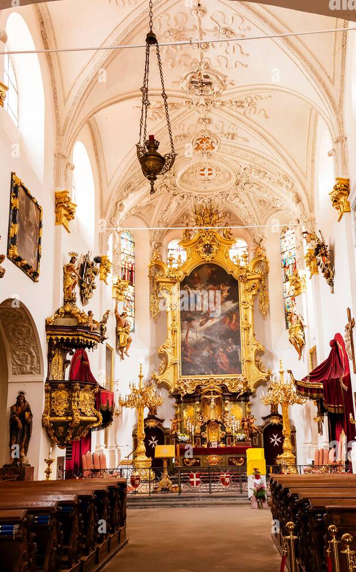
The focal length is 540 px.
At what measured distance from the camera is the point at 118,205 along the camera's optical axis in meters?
18.5

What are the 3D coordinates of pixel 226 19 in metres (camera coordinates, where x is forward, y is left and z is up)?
(13.53, -1.16, 6.35)

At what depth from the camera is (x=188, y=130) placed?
1815 cm

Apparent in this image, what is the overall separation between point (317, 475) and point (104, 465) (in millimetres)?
8588

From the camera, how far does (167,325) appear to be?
2205 centimetres

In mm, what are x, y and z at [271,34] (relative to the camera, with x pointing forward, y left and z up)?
(13001, -2167, 5792)

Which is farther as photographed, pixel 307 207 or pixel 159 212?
pixel 159 212

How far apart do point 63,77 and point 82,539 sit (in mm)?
10943

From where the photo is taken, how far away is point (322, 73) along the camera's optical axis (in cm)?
1286

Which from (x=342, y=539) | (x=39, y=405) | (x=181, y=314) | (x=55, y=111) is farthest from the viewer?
(x=181, y=314)

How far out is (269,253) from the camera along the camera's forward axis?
22.5m

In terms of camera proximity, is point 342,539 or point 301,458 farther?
point 301,458

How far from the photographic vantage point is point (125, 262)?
22.1 meters

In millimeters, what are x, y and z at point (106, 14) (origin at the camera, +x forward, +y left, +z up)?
(12736, 1610, 6073)

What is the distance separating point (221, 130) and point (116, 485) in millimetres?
13362

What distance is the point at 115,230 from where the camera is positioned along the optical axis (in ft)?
59.1

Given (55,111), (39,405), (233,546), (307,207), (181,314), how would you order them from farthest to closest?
(181,314) → (307,207) → (55,111) → (39,405) → (233,546)

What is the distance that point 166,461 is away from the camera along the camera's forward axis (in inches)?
640

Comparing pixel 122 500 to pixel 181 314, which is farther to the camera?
pixel 181 314

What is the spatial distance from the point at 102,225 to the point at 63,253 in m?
4.25

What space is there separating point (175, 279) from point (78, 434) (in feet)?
39.2

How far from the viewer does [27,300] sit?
424 inches

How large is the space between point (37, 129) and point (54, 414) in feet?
20.5
